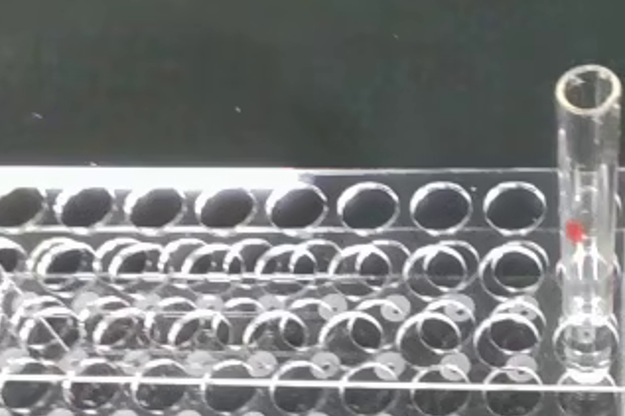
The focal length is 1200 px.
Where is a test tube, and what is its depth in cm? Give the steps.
Position in the image: (584, 217)
Endpoints: (562, 224), (616, 224)
Span in pixels = 616 - 562 = 54 px
Actual span: about 1.5 cm
Depth = focal length * actual span / span in pixels = 1200 * 1.5 / 54 = 33.3 cm
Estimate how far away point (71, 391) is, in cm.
42.8
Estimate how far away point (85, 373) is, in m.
0.43
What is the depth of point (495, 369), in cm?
41.1
